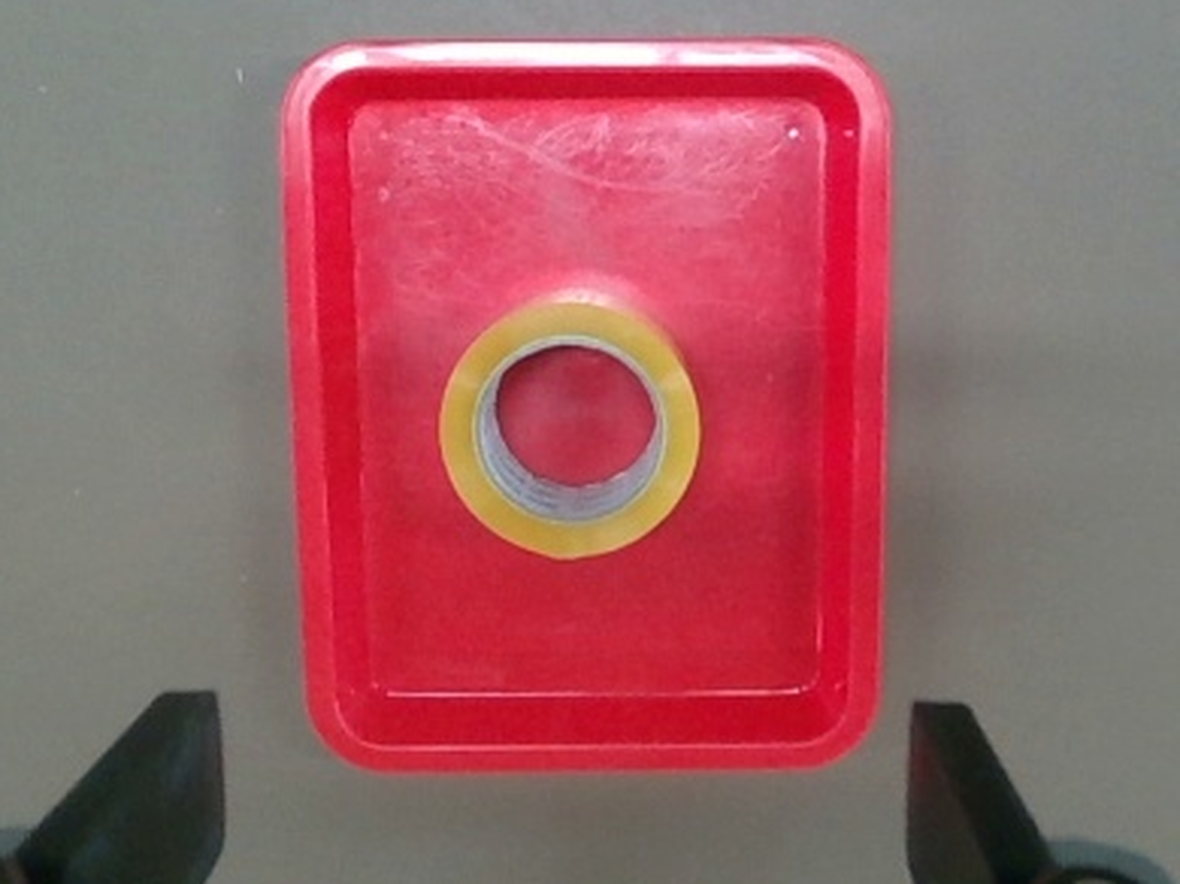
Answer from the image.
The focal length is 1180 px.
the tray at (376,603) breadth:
268 mm
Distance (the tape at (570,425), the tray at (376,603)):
129 mm
